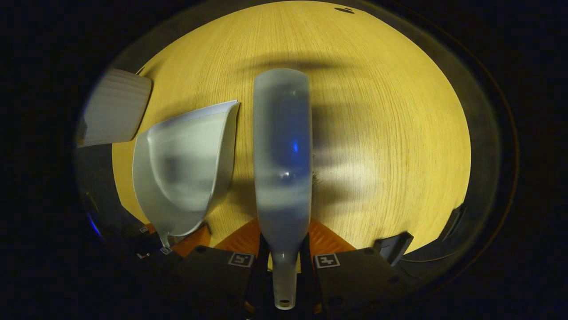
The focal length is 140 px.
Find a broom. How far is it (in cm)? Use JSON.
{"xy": [282, 146], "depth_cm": 8.7}
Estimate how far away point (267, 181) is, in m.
0.09
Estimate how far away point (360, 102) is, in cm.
11.1
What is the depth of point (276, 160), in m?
0.09
